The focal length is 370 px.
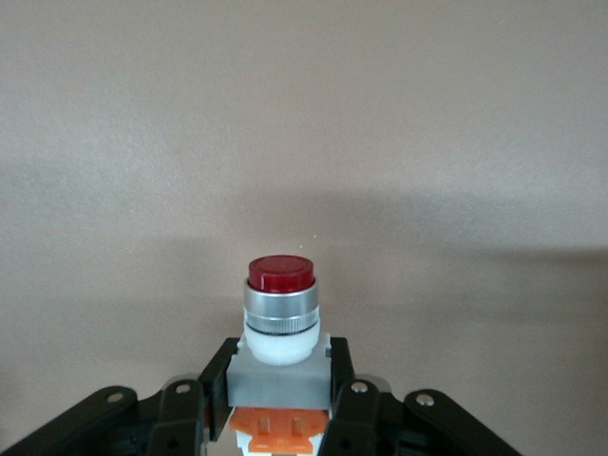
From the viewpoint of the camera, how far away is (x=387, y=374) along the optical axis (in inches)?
8.88

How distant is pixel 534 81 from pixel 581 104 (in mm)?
34

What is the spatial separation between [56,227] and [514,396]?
293mm

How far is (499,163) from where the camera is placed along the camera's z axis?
0.218 meters

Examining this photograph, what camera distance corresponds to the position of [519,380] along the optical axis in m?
0.235

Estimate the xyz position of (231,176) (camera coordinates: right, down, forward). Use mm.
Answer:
(-42, -31, 203)

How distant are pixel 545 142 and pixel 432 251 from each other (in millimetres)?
95

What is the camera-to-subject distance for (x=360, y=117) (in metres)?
0.207

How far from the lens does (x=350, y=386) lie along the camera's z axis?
0.117 metres

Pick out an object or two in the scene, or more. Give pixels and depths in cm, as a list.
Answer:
- red button [280,314]: 13.1 cm

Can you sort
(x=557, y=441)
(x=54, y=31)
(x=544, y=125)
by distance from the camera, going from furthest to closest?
(x=557, y=441), (x=544, y=125), (x=54, y=31)

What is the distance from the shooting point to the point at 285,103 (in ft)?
0.662

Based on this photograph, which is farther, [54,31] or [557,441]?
[557,441]

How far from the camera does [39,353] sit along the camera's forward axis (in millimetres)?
203

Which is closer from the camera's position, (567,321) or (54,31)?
(54,31)

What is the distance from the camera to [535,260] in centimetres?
22.7

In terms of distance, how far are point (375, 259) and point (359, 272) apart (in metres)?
0.012

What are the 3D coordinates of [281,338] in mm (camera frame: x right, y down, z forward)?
(-9, 38, 133)
